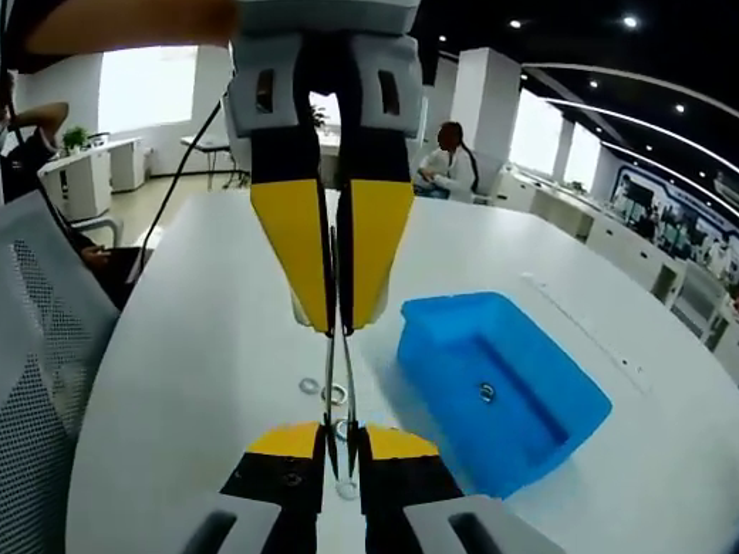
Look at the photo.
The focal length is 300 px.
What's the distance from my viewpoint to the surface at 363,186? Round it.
9 cm
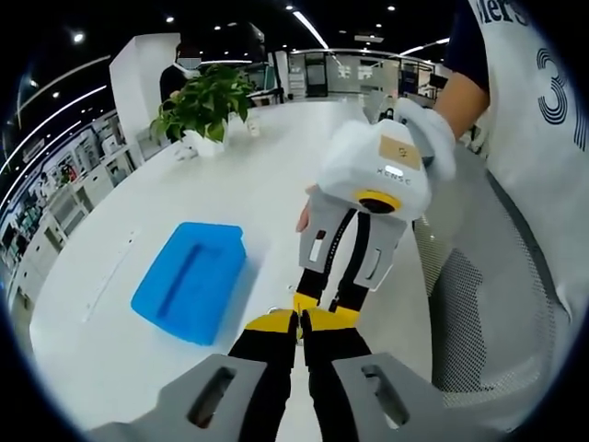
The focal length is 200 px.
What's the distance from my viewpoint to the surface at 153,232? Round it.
35 cm
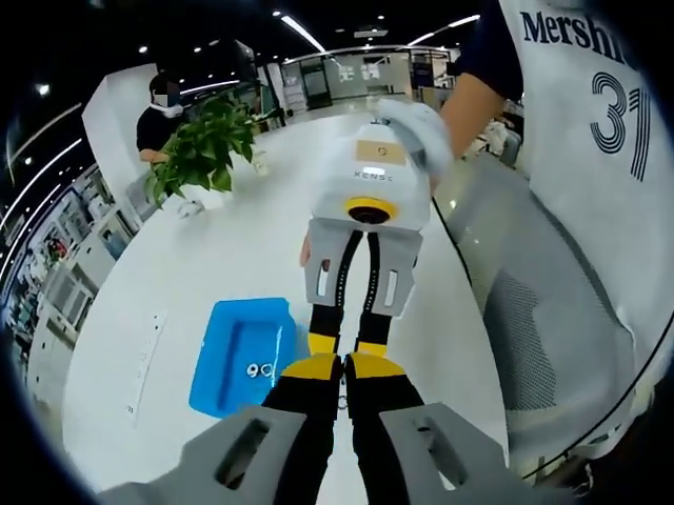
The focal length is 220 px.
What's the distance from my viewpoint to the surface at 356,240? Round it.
17 cm
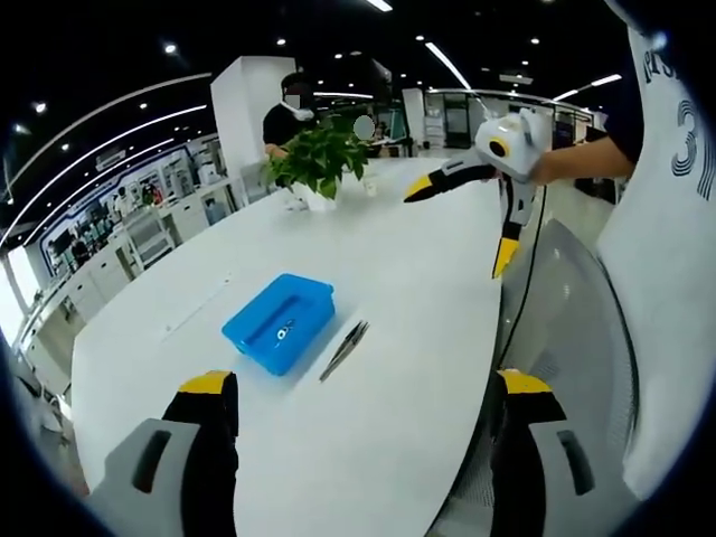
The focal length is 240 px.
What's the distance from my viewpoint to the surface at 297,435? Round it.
23 cm
